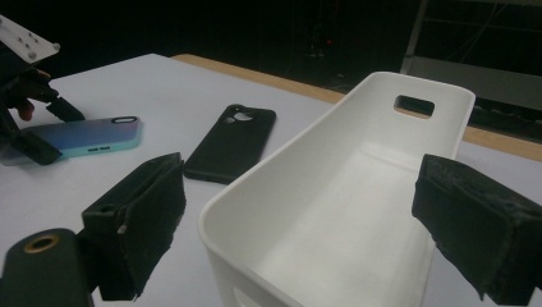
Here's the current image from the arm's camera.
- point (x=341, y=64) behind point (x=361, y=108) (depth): 1827 millimetres
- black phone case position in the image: (x=233, y=140)
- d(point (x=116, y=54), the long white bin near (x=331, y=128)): 1287 millimetres
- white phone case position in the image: Not in view
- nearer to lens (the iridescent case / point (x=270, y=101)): The iridescent case
